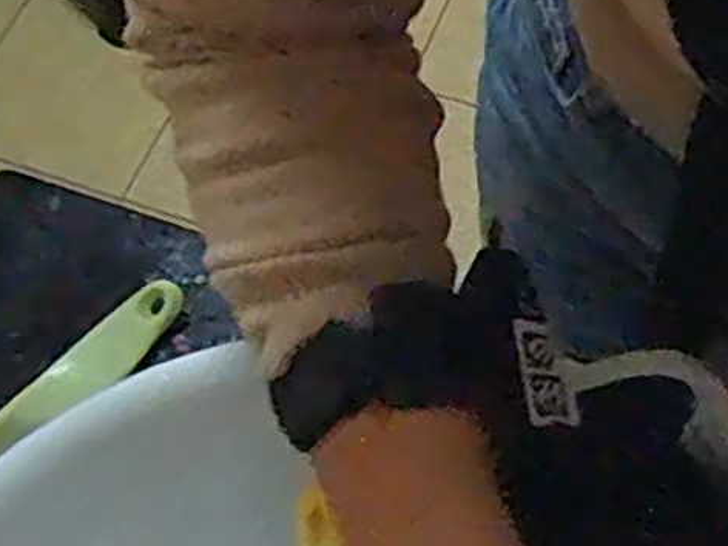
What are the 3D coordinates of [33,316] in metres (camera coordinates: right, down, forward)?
(-0.151, 0.021, 0.488)

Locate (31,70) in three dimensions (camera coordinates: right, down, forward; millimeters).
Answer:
(-492, -303, 1606)

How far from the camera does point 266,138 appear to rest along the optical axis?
28.8 cm

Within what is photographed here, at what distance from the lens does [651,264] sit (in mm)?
381

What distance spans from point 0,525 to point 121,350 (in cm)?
9.5

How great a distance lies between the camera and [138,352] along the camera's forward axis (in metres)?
0.46

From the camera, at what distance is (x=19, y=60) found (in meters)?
1.59

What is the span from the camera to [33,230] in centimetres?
50.8

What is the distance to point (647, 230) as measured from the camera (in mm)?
384

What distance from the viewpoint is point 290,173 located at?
0.946ft

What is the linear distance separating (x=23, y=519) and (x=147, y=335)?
99mm

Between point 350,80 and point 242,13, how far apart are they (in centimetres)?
3.6

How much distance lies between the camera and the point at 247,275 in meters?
0.30

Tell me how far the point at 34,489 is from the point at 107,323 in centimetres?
9.2

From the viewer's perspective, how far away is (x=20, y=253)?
19.81 inches

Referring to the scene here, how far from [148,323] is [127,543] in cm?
9.9

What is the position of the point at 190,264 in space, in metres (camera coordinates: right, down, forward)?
(-0.079, -0.003, 0.484)
